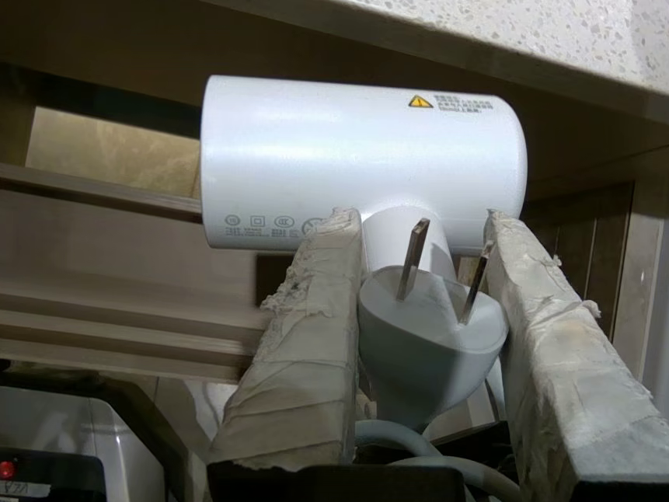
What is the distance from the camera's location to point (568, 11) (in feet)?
0.855

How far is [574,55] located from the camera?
0.261 m

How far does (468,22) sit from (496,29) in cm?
1.6

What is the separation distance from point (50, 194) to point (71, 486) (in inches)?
17.23

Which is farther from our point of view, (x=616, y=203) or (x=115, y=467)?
(x=115, y=467)

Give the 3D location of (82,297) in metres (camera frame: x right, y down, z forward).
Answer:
(-0.375, 0.069, 0.778)

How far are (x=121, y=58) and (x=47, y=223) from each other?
16.72 inches

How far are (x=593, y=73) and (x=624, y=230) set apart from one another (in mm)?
349

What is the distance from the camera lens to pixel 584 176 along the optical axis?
1.852 ft

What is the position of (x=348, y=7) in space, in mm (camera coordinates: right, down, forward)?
(7, -120, 244)

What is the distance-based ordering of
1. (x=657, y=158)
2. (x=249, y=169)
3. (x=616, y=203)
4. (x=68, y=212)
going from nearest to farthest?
1. (x=249, y=169)
2. (x=657, y=158)
3. (x=616, y=203)
4. (x=68, y=212)

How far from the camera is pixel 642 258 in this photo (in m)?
0.534

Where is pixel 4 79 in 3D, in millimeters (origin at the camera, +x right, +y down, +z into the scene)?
(-437, -228, 699)

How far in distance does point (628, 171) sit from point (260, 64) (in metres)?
0.400

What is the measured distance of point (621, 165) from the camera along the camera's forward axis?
497 mm

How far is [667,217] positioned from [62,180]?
761 millimetres

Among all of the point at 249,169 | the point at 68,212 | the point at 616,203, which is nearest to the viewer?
the point at 249,169

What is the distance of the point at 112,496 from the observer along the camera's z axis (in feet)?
2.561

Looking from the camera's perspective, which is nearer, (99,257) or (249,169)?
(249,169)

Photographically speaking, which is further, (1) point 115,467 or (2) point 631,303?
(1) point 115,467

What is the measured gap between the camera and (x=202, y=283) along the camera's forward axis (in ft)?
2.623

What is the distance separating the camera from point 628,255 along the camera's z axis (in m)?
0.539

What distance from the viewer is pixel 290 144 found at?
0.184m
